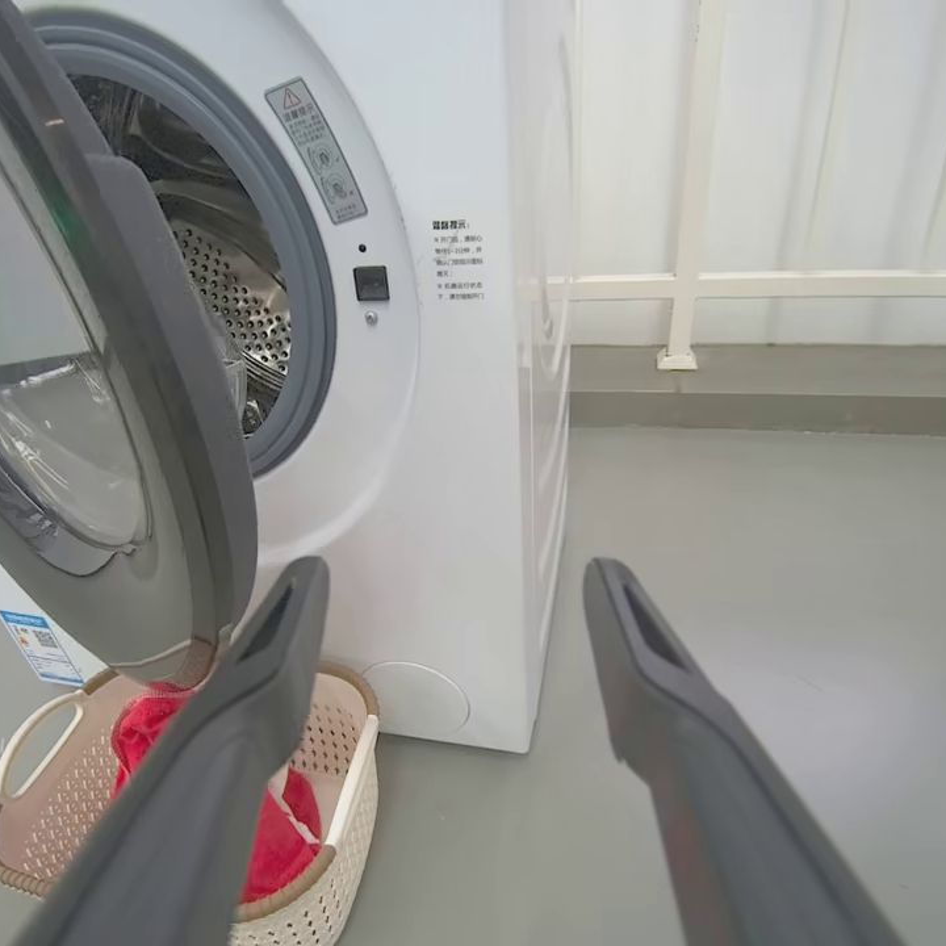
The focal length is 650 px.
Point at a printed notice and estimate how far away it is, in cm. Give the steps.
Location: (456, 241)
Edge pixels: (457, 218), (457, 301)
Apparent size = 301 - 218 = 83 px
Real size ~ 4.7 cm
Depth = focal length * real size / apparent size = 650 * 4.7 / 83 = 36.8 cm
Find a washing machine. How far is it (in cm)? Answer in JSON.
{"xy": [315, 418], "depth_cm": 48.9}
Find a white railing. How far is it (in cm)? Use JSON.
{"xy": [683, 287], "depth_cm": 115.1}
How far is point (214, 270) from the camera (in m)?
0.495
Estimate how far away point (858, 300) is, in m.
1.212
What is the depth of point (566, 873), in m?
0.517
